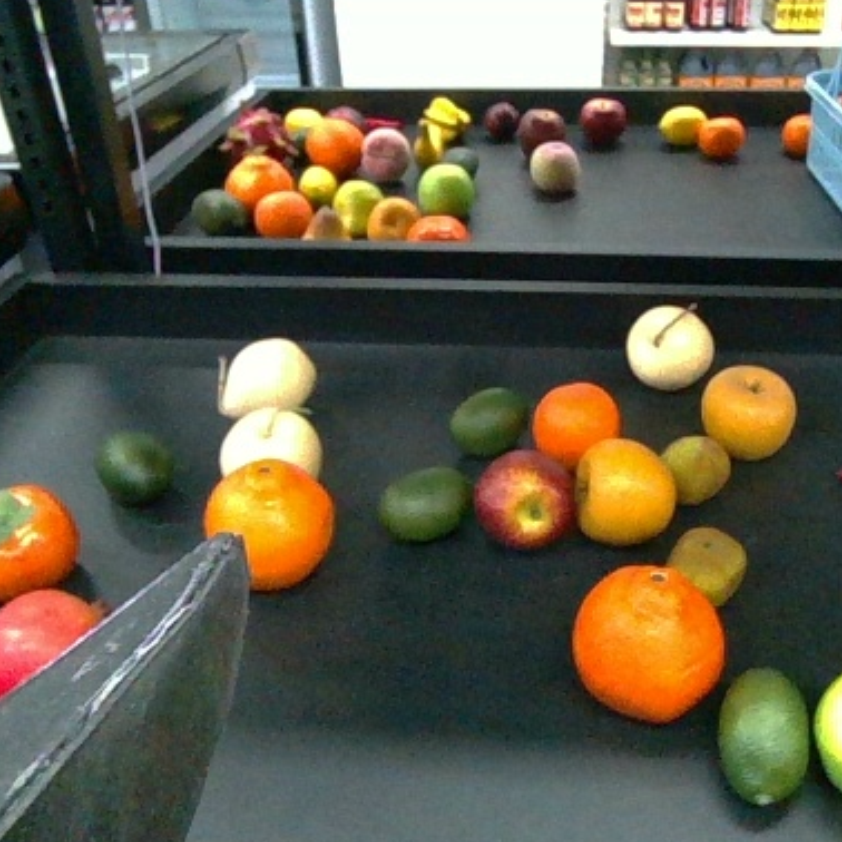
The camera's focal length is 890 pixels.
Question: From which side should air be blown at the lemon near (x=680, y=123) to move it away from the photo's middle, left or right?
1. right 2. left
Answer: 2.

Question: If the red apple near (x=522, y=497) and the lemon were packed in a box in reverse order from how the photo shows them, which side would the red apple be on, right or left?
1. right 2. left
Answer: 1.

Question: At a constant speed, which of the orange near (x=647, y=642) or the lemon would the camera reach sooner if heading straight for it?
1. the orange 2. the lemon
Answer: 1.

